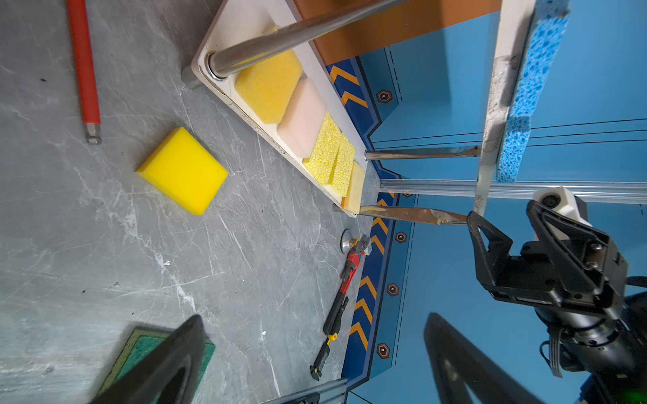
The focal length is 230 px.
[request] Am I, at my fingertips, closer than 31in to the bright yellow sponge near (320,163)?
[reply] yes
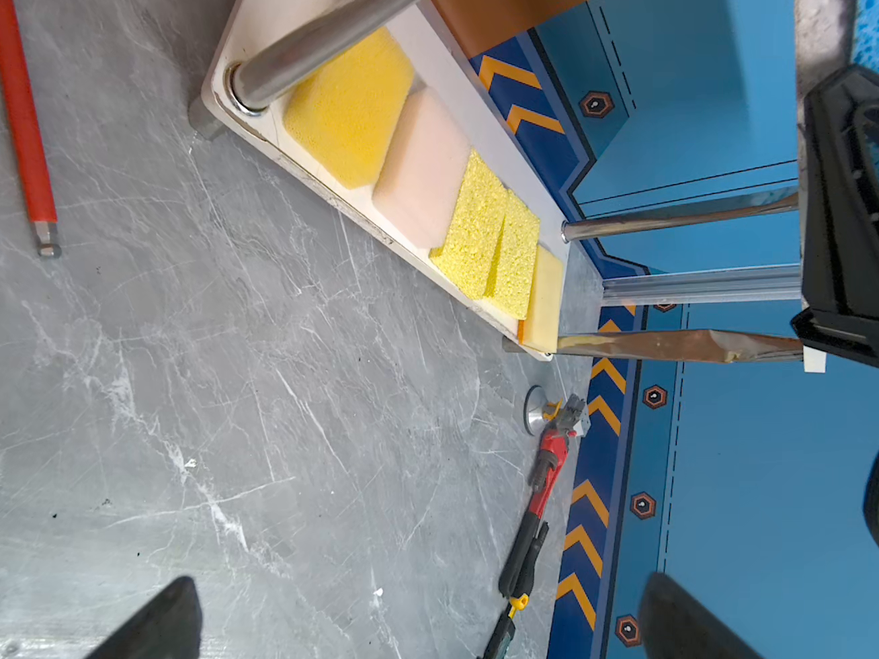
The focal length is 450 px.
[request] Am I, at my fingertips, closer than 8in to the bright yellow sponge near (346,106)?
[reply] no
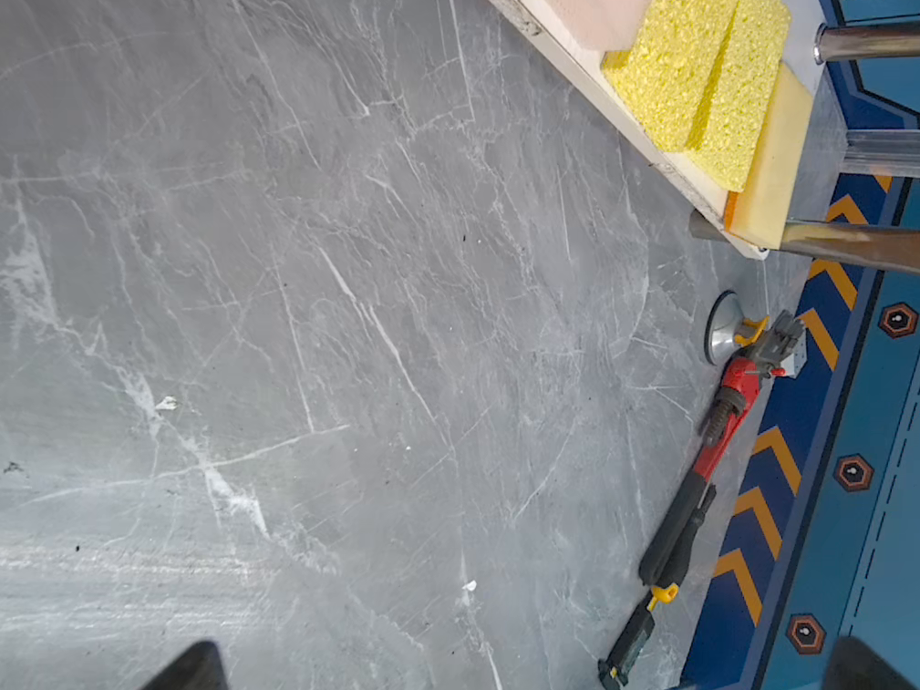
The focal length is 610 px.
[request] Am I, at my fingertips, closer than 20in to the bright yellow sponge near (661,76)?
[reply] yes
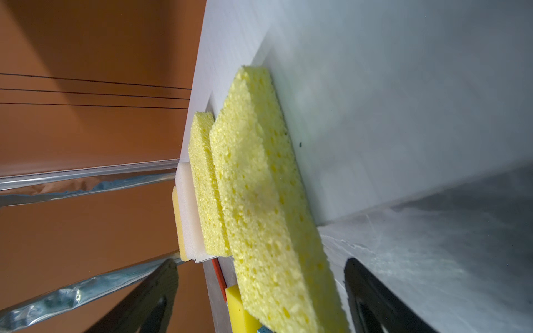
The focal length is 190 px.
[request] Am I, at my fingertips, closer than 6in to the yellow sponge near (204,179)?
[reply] yes
